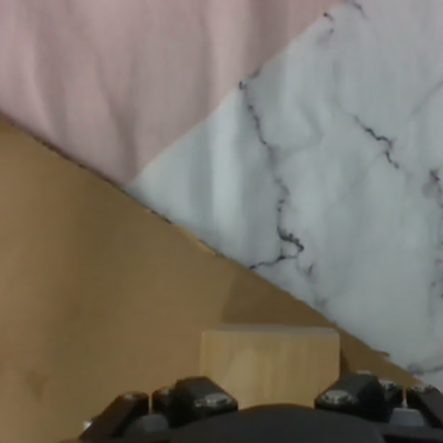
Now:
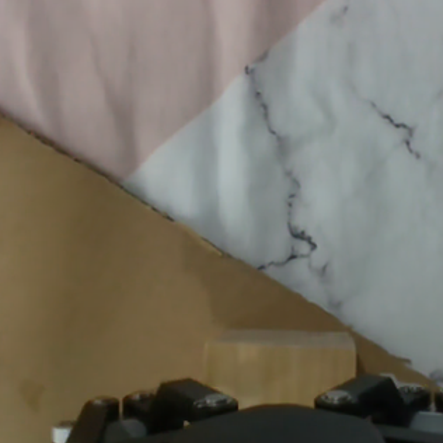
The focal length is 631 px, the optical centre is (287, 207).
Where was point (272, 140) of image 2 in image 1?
[263, 150]
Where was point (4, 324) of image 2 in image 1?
[11, 318]
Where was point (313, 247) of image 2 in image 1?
[300, 249]
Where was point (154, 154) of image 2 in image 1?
[154, 162]
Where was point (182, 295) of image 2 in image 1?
[179, 292]
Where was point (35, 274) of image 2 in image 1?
[41, 271]
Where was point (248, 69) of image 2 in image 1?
[242, 84]
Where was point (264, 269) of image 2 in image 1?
[254, 269]
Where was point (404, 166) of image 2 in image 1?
[384, 175]
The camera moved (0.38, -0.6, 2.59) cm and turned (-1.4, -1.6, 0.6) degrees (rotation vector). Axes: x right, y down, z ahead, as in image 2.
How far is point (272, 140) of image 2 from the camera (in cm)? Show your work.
Match in image 1: (263, 150)
Lens distortion: small
Corrected for the turn = (263, 150) rotated by (1.4, 1.6, -0.6) degrees = (280, 135)
Parallax in x = 280 − 272 = 8 px, too small to triangulate
Estimated depth ≈ 31.5 cm
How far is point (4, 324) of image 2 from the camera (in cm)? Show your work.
Match in image 1: (11, 318)
Lens distortion: small
Corrected for the turn = (11, 318) rotated by (1.4, 1.6, -0.6) degrees = (34, 304)
Parallax in x = 34 − 4 = 30 px
Pixels from centre = 34 − 287 = -253 px
Depth = (focal length × move right − pixels from centre × move ahead) / parallax = (631 × 0.38 − (-253) × 2.59) / 30 = (239.78 − (-655.27)) / 30 = 895.05 / 30 = 29.8 cm
